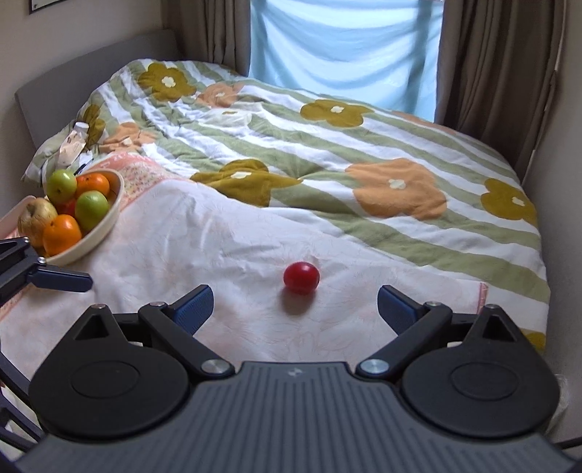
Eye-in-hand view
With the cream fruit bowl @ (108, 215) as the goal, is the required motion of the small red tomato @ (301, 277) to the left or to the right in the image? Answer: Left
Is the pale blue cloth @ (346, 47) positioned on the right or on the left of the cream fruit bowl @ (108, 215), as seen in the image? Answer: Right
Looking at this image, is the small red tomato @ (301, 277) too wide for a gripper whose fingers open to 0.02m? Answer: Yes
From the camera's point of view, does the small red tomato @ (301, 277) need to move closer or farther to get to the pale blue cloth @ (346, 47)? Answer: Farther
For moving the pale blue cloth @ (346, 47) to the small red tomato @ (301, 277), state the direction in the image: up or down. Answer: Down
